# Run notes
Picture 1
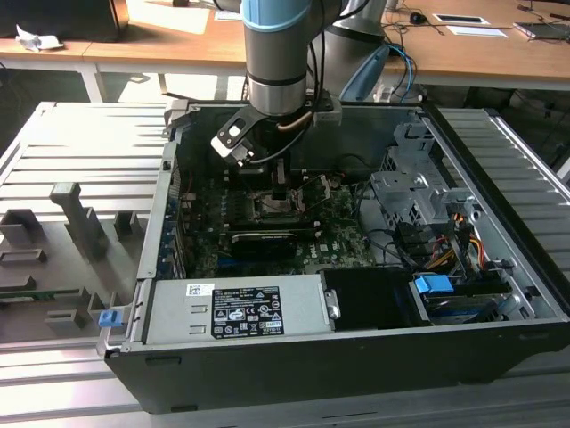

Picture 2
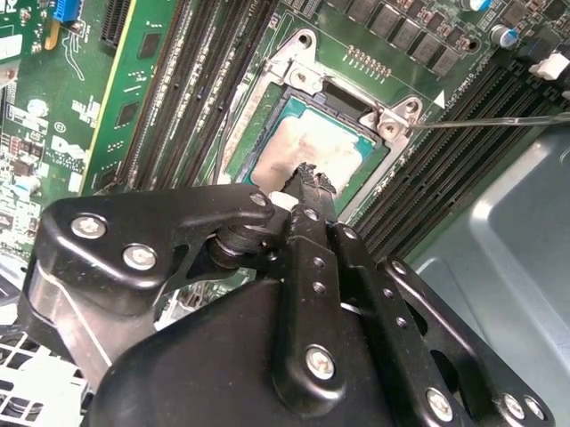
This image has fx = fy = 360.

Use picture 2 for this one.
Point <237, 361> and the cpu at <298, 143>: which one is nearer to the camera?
point <237, 361>

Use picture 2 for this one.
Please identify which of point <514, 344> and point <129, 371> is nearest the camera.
point <129, 371>

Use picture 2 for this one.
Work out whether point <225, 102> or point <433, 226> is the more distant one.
point <433, 226>

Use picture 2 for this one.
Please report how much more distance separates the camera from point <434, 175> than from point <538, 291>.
3.5 centimetres

